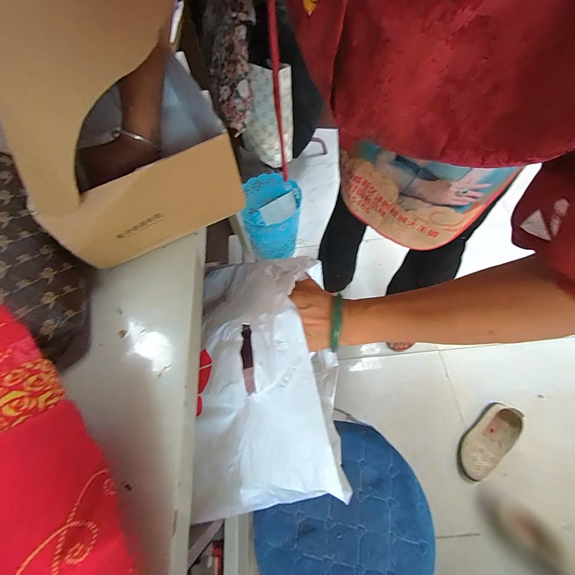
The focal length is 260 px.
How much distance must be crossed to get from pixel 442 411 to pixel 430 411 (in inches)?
1.52

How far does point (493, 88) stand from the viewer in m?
0.148

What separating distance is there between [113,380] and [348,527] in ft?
1.417

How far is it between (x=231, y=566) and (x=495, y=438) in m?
0.830

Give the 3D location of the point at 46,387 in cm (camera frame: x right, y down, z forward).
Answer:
(-16.3, 6.8, 17.7)

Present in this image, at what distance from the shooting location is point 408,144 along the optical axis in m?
0.201

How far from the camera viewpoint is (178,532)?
0.666ft

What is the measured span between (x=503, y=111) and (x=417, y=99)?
5.0cm

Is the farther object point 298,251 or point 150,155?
point 298,251

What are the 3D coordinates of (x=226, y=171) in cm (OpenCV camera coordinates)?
(-6.3, -11.9, 26.8)

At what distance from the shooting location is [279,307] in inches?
10.92

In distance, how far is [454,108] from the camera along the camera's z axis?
165 mm

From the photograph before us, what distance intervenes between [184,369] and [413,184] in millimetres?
518

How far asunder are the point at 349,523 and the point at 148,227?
531 mm

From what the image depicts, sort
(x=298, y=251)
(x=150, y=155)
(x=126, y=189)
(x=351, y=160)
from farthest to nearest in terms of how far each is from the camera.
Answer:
(x=298, y=251) > (x=351, y=160) > (x=150, y=155) > (x=126, y=189)

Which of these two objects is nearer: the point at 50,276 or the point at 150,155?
the point at 50,276

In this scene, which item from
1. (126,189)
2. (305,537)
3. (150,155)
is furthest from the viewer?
(305,537)

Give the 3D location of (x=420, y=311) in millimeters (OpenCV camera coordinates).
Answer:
(133, 24, 262)

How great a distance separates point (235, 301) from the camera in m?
0.359

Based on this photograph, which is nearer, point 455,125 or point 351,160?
point 455,125

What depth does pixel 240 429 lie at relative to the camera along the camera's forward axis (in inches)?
10.81

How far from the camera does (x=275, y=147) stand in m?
1.005

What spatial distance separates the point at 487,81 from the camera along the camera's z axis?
14.8 cm
